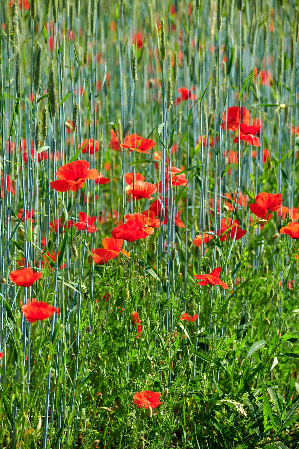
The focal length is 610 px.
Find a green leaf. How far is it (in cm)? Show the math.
Location: (244, 85)
Edges: (239, 100), (252, 68)
Size in pixels = √((252 − 239)² + (100 − 68)²) = 35 px
True size ≈ 6.3 cm
Depth = focal length × true size ÷ size in pixels = 610 × 6.3 ÷ 35 = 109.8 cm
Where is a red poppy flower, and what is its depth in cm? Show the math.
Location: (73, 176)
Edges: (50, 186), (94, 168)
Size in pixels = √((94 − 50)² + (186 − 168)²) = 48 px
True size ≈ 7.6 cm
Depth = focal length × true size ÷ size in pixels = 610 × 7.6 ÷ 48 = 96.6 cm
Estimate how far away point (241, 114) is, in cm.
146.4
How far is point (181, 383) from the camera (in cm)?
112.8
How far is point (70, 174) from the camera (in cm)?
98.5
